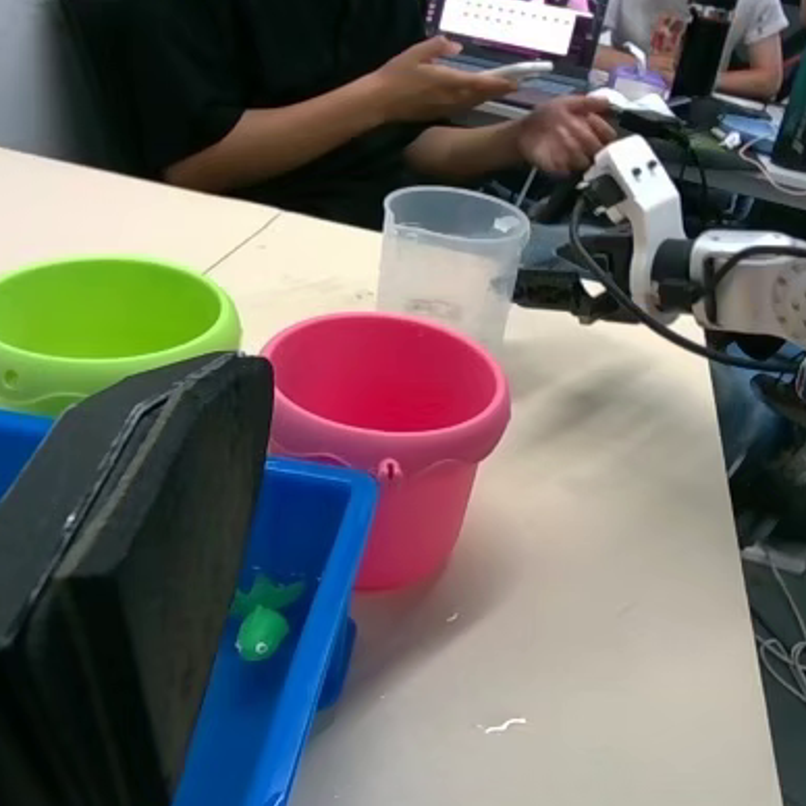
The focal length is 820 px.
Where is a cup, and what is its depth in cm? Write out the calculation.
Pixel: (455, 242)
Edge pixels: (382, 245), (513, 278)
Span in pixels = √((513 − 382)² + (278 − 245)²) = 135 px
Physical span ≈ 8.5 cm
Distance from the camera = focal length × physical span ÷ span in pixels = 820 × 8.5 ÷ 135 = 51.6 cm
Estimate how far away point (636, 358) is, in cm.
62.1
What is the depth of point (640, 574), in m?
0.42
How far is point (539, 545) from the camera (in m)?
0.42
